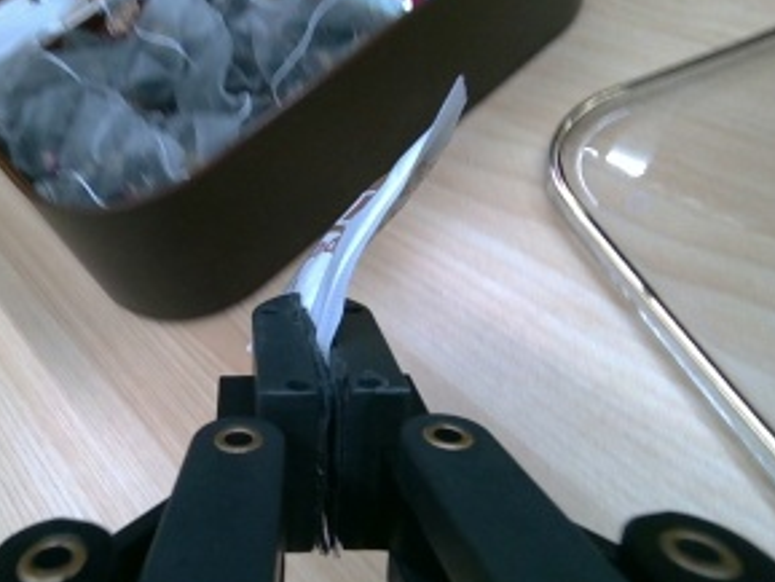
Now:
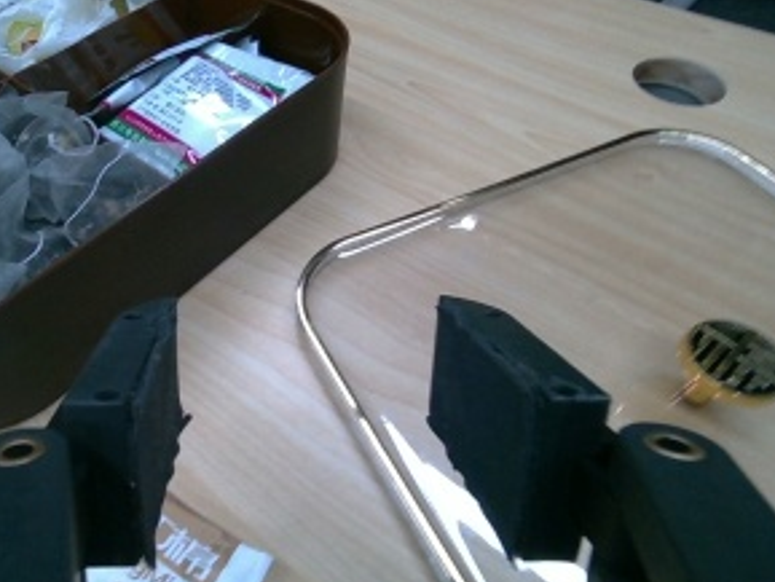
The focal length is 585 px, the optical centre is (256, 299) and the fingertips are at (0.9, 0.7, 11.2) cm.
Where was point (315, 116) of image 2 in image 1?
out of view
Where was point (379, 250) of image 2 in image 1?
[655, 106]
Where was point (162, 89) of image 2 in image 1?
out of view
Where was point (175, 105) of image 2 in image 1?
out of view
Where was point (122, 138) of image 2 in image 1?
out of view
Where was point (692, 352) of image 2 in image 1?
out of view
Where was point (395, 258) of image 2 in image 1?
[679, 114]
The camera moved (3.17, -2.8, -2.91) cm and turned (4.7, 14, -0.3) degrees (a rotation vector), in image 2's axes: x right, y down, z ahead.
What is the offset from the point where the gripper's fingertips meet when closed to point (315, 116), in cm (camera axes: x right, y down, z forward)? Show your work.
Match in image 1: out of view, so can't triangulate
Depth ≈ 26.3 cm
Right of the camera = (x − centre x) × depth / focal length = (315 − 256) × 26.3 / 585 = 2.7 cm
Down from the camera = (y − centre y) × depth / focal length = (116 − 299) × 26.3 / 585 = -8.2 cm
From the fingertips = (right, down, depth) − fingertips = (2.7, -8.2, 26.3) − (0.9, 0.7, 11.2) = (1.8, -8.9, 15.1) cm
Between the fingers? no
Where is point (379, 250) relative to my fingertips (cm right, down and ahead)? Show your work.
Match in image 1: (655, 106)
Lens distortion: small
Corrected for the turn = (655, 106) rotated by (-4.7, -14, 0.3) degrees = (467, 179)
Parallax in x = 467 − 379 = 88 px
Pixels from centre = 467 − 256 = 211 px
Depth = (focal length × move right − pixels from centre × move ahead) / parallax = (585 × 3.17 − 211 × (-2.91)) / 88 = (1854.45 − (-614.01)) / 88 = 2468.46 / 88 = 28.1 cm
Right of the camera = (x − centre x) × depth / focal length = (379 − 256) × 28.1 / 585 = 5.9 cm
Down from the camera = (y − centre y) × depth / focal length = (250 − 299) × 28.1 / 585 = -2.4 cm
From the fingertips = (right, down, depth) − fingertips = (5.9, -2.4, 28.1) − (0.9, 0.7, 11.2) = (5.0, -3.1, 16.9) cm
Between the fingers? no
